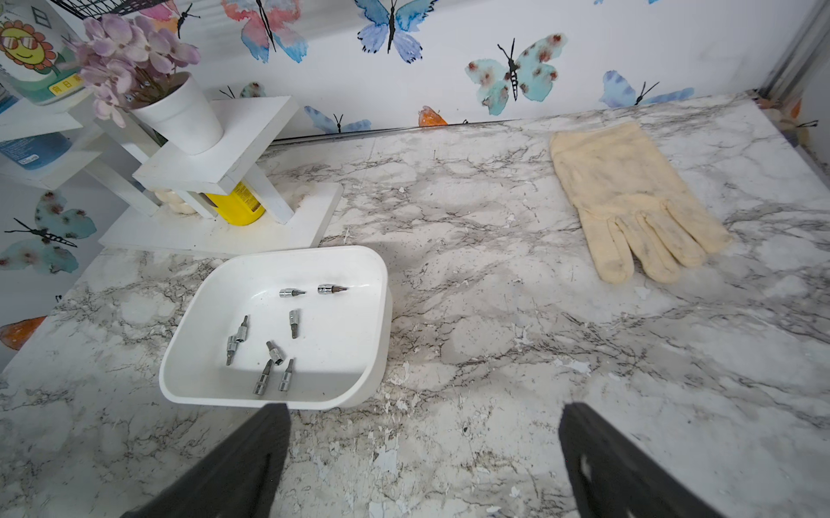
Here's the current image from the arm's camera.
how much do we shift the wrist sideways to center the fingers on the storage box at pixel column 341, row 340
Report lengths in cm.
9.2 centimetres to the left

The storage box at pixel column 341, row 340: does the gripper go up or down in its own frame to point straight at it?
Down

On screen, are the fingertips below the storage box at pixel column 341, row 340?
Yes

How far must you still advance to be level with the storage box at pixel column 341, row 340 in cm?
Around 20.6 centimetres

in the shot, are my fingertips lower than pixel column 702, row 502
No

